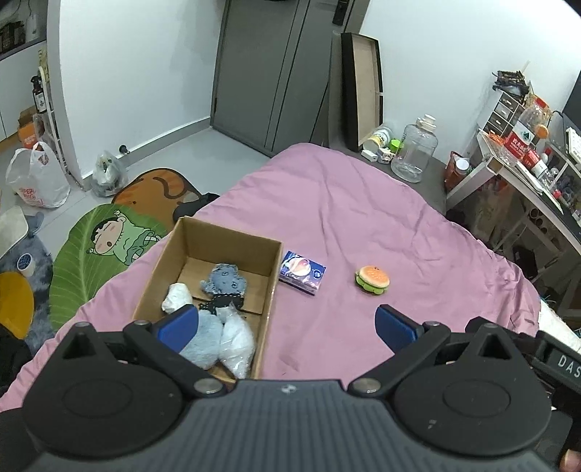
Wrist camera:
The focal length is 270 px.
Which one is more in the foreground, the white bag at [237, 345] or the burger plush at [372, 280]?
The white bag is nearer.

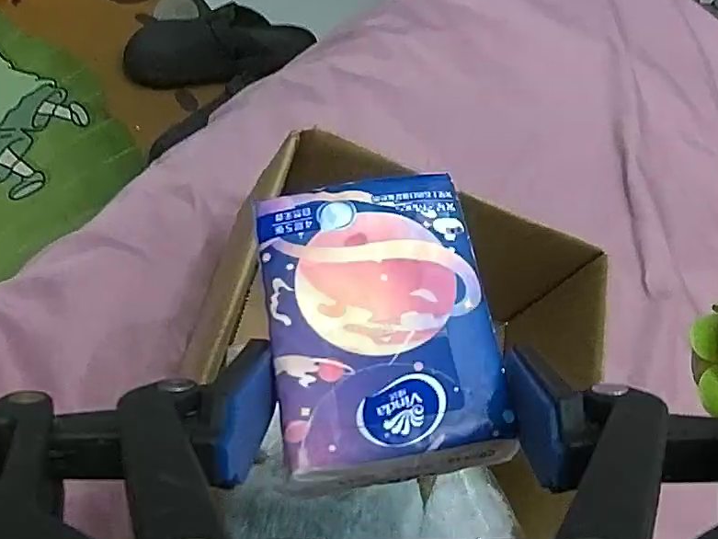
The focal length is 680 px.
Which one is more in the foreground, the black shoe at [210, 46] or the pink cover at [632, 97]?
The pink cover is nearer.

